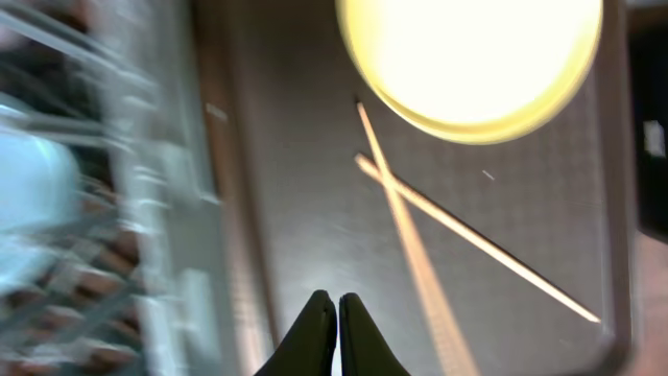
From the viewpoint of this photo, point (578, 32) is 0.26 m away.
From the viewpoint of this photo, point (623, 112) is 0.26 m away.
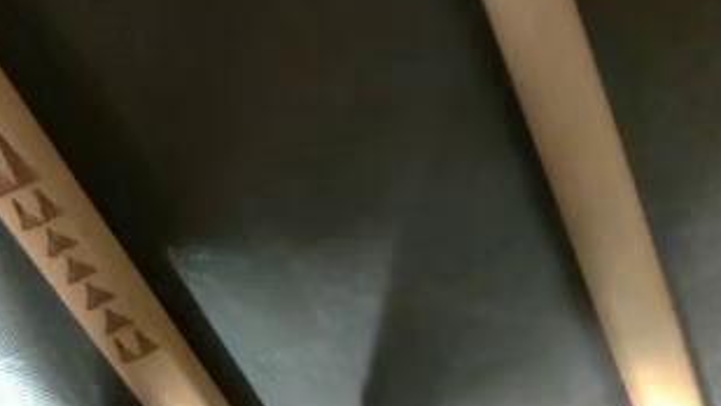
From the viewpoint of this photo, point (437, 404) is 0.09 m away.
From the viewpoint of this photo, point (120, 374) is 0.08 m away.
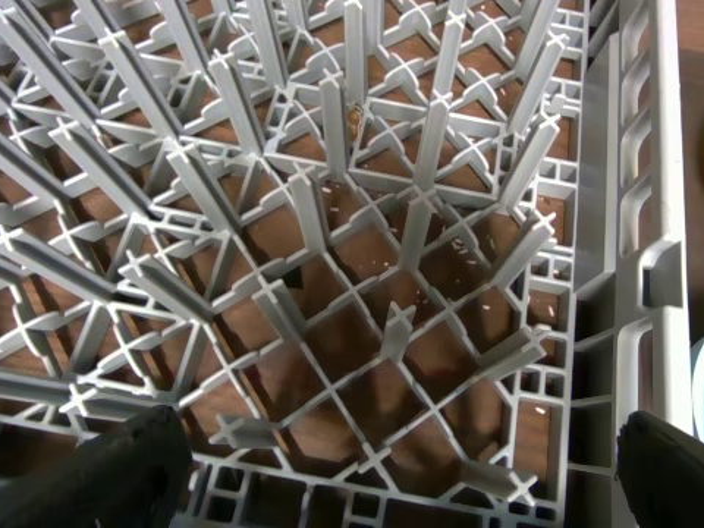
From the viewpoint of this photo, point (343, 386) is 0.26 m away.
From the viewpoint of this photo, point (0, 483) is 0.24 m away.
